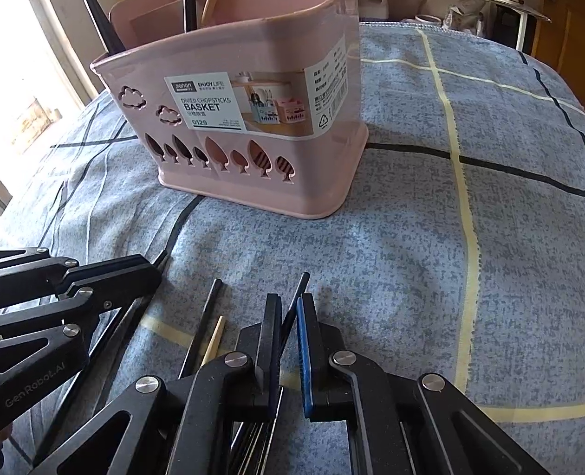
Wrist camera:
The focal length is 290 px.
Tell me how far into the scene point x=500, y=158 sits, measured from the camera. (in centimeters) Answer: 15.8 cm
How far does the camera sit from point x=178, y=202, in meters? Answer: 0.183 m
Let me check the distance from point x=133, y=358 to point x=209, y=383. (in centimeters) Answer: 9.2 cm
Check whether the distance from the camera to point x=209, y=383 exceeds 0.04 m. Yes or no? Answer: yes
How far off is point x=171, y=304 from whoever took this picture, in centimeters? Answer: 14.2 cm
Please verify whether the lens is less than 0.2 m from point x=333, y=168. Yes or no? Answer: yes
